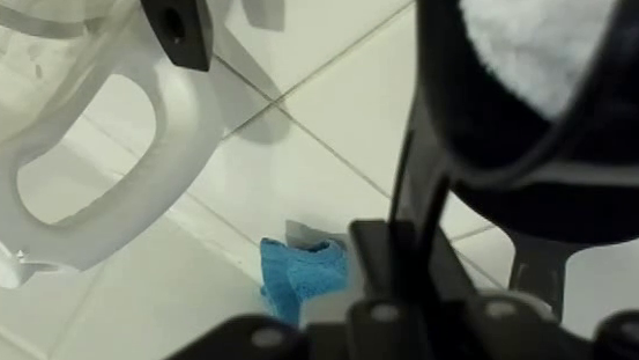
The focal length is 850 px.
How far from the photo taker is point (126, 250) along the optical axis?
1.610 ft

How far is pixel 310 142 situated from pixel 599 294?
0.521 feet

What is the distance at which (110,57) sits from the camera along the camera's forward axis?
1.057 feet

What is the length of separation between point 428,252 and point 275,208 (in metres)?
0.321

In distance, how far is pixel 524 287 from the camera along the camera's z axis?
34.9 centimetres

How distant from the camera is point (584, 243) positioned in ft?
1.058

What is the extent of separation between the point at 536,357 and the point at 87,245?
0.210m

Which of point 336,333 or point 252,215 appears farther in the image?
point 252,215

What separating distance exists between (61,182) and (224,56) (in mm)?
153

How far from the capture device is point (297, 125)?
15.92 inches

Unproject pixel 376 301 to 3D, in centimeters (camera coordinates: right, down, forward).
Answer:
(0.8, 1.9, 13.1)

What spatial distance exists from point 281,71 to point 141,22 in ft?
0.249

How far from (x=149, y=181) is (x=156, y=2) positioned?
0.073 m

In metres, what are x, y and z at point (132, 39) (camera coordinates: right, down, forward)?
(-0.073, -0.055, 0.326)

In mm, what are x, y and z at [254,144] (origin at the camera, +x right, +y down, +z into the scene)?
(-33, -18, 429)

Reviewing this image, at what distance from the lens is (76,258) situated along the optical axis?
291 mm

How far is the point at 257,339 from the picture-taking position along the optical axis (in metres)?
0.119

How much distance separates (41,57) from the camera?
0.304m

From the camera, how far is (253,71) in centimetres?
38.4
